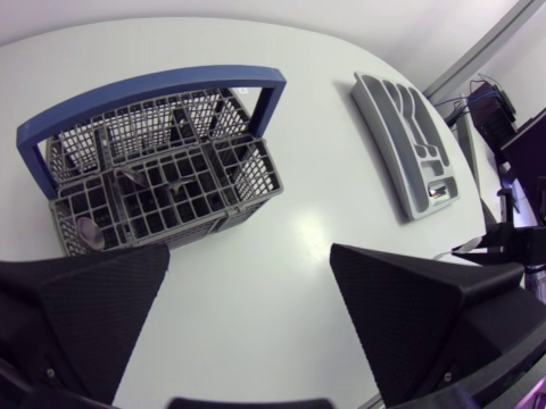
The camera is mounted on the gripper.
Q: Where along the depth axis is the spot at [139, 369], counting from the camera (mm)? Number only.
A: 239
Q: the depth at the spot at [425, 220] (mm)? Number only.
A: 529
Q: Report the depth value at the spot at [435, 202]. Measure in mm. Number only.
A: 552
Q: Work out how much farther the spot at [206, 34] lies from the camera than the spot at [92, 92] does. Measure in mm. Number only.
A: 347
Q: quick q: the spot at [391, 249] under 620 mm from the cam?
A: Yes.
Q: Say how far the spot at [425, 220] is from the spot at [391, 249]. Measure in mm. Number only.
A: 157
